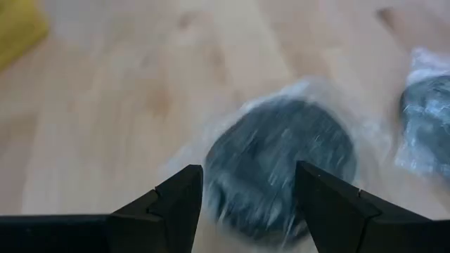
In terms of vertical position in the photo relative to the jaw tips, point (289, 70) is further up.
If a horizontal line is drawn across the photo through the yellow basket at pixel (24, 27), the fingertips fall below it.
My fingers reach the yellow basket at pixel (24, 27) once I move 6.8 inches left, 2.8 inches up and 3.9 inches forward.
